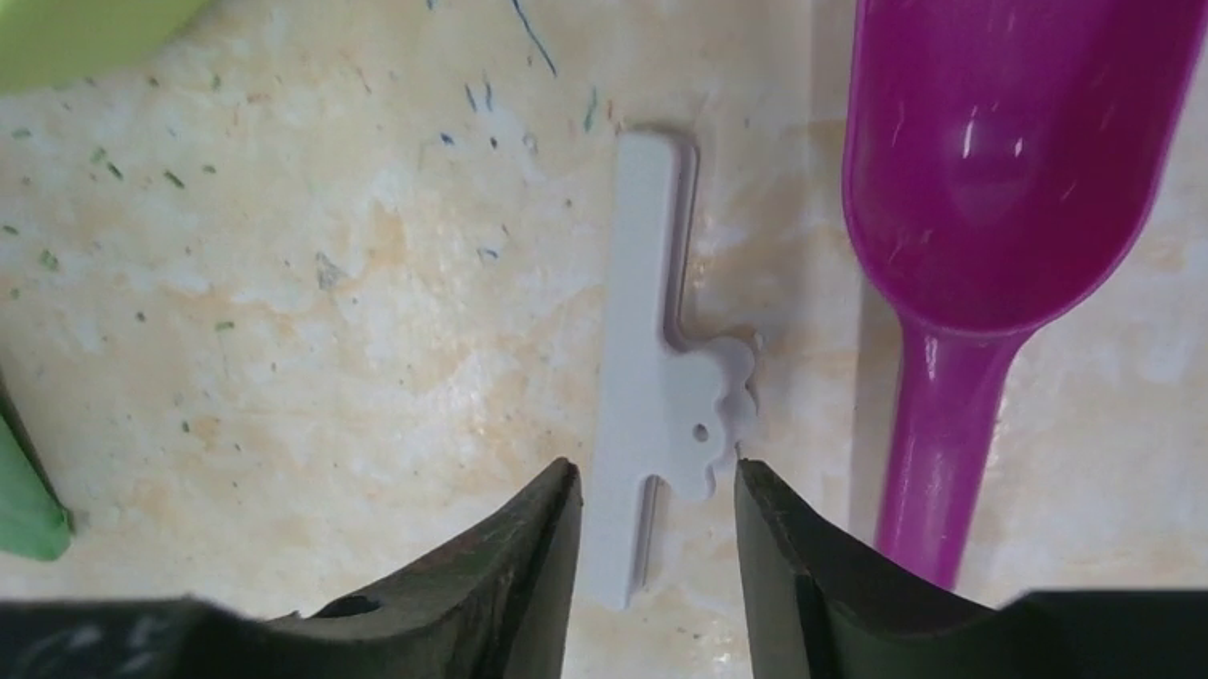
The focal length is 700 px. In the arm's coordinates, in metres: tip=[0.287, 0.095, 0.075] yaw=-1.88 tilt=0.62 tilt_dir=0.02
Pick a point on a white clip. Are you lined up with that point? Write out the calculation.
White clip: pixel (676, 404)
Spot straight below the gripper: (698, 409)
Error right in the picture ≈ -0.007 m
Error up in the picture ≈ -0.001 m
Picture right, in the arm's axes = (cos(yaw), sin(yaw)) = (cos(-1.88), sin(-1.88)) = (-0.304, -0.953)
Picture up, in the arm's axes = (-sin(yaw), cos(yaw)) = (0.953, -0.304)
Move = error right × picture right + error up × picture up = -0.007 × (-0.304, -0.953) + (-0.001) × (0.953, -0.304) = (0.001, 0.007) m
Target = tip + move = (0.287, 0.095) + (0.001, 0.007) = (0.288, 0.102) m
Distance to move = √(0.001² + 0.007²) = 0.007 m
Lined up (within 0.02 m)? 0.007 < 0.02, so yes
